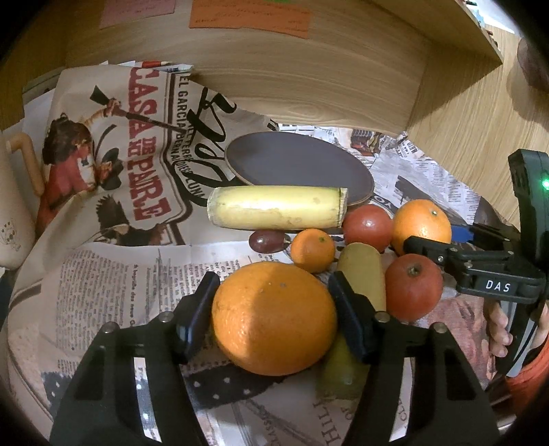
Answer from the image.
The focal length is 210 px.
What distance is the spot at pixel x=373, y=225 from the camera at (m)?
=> ~0.158 m.
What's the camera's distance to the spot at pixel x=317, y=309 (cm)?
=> ~8.5 cm.
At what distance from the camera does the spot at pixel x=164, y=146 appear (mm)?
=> ~235 mm.
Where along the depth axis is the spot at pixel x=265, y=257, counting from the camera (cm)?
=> ~16.4 cm.
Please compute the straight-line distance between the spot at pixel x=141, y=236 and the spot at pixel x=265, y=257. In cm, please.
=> ~10.7 cm.
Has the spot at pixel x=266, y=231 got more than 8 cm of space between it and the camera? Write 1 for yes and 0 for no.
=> 1
